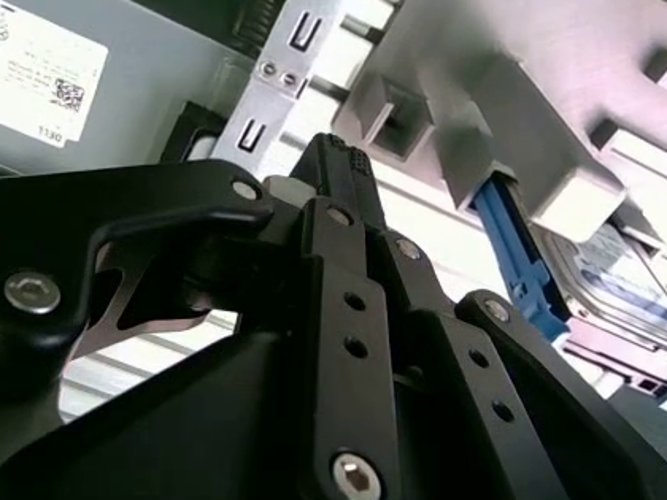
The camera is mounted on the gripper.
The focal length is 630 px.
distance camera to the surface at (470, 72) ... 36 cm
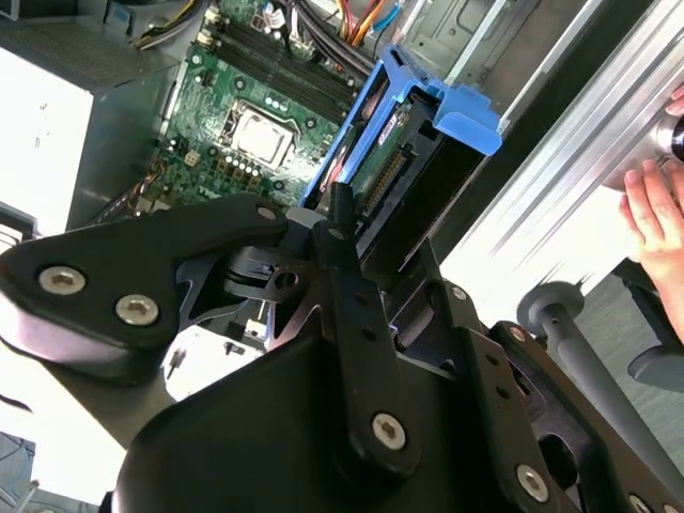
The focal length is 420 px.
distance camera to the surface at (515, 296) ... 53 cm
